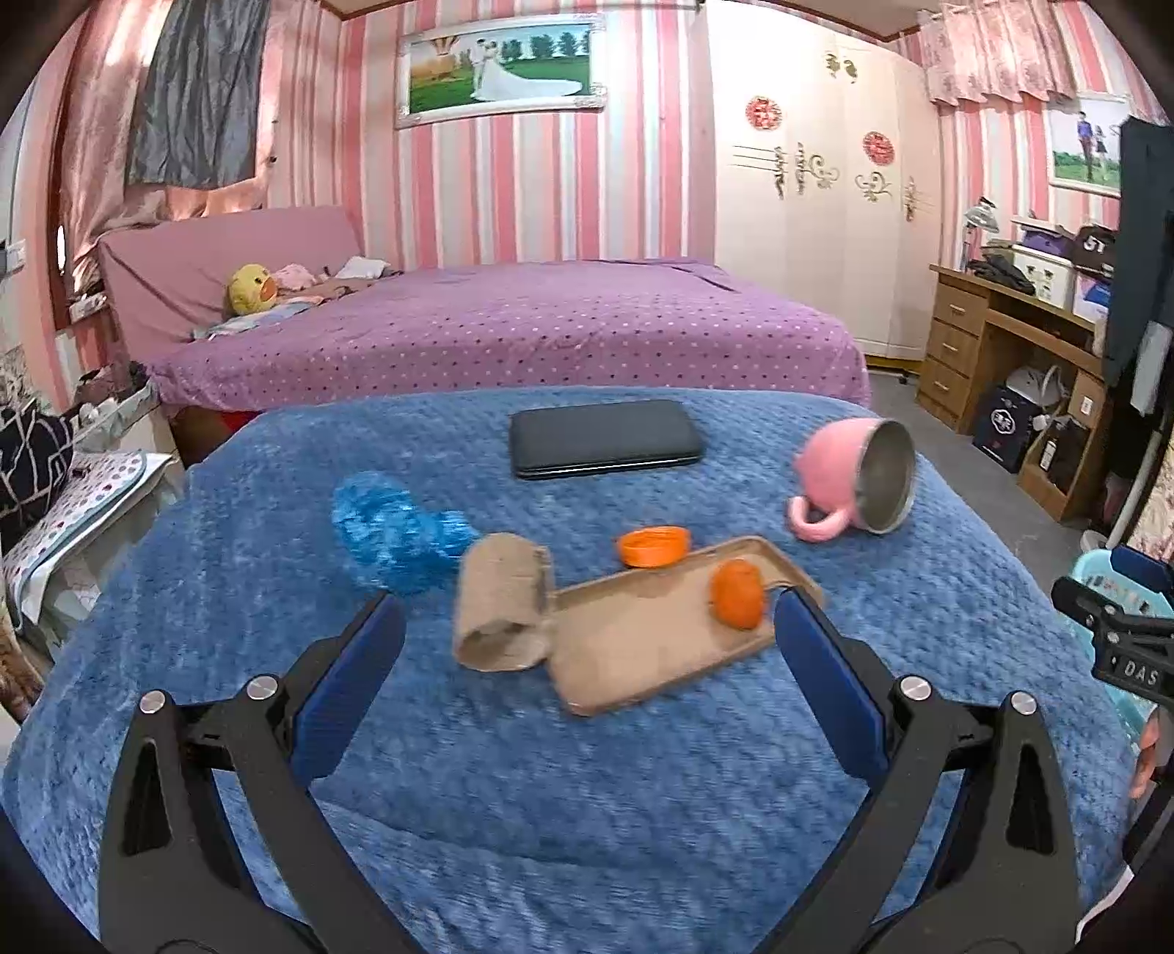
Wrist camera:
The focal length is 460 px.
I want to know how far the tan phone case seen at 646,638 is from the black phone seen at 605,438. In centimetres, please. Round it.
About 19 cm.
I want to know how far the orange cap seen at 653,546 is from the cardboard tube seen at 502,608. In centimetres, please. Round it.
About 10 cm.
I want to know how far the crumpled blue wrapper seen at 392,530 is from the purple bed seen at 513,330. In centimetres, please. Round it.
About 81 cm.
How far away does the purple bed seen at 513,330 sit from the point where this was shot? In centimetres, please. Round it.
It's roughly 96 cm from the lens.
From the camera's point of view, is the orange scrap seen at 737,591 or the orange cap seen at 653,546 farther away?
That would be the orange cap.
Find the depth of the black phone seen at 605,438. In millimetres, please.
Roughly 364 mm from the viewpoint.
